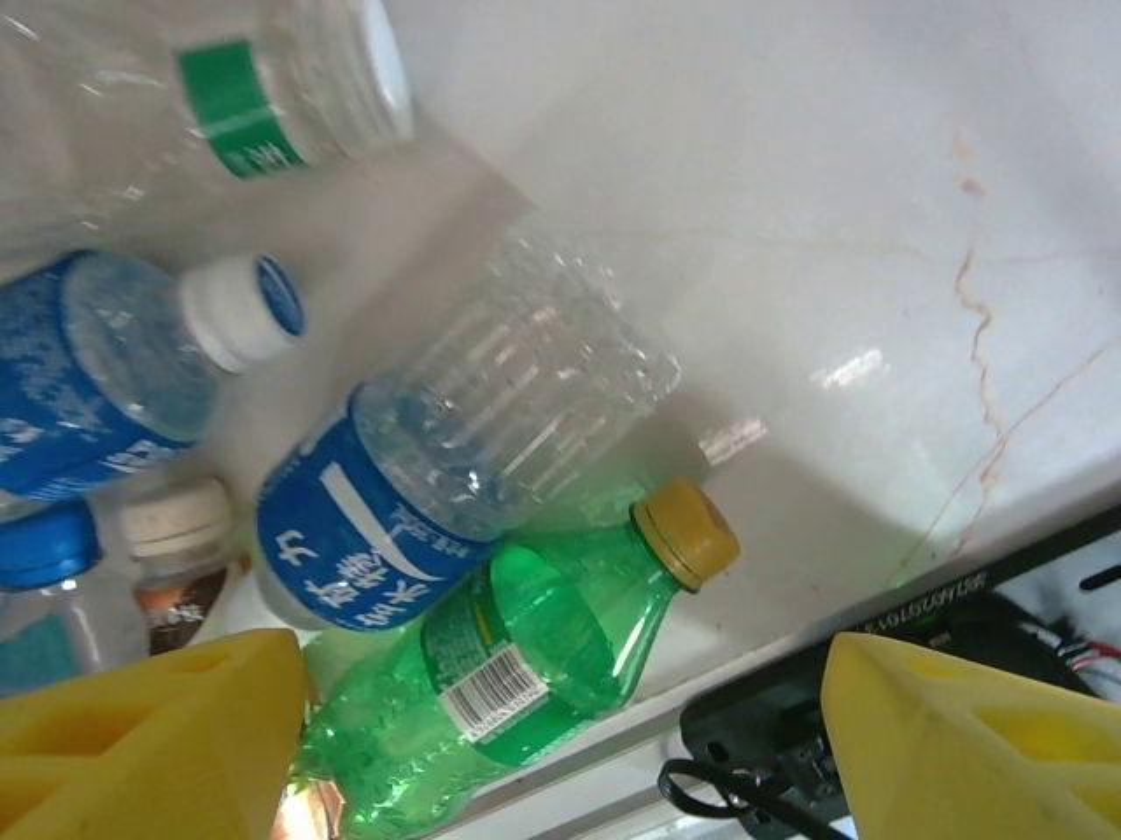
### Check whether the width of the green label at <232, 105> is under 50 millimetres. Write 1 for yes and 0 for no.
1

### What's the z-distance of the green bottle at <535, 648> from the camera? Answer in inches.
Maybe 7.6 inches.

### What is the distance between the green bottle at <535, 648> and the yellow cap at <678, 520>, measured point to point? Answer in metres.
Just about 0.054 metres.

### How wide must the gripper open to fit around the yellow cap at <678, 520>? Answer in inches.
Looks like 1.1 inches.

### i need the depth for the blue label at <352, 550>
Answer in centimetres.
The blue label at <352, 550> sits about 17.9 centimetres away.

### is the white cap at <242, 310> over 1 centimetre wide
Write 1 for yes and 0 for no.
1

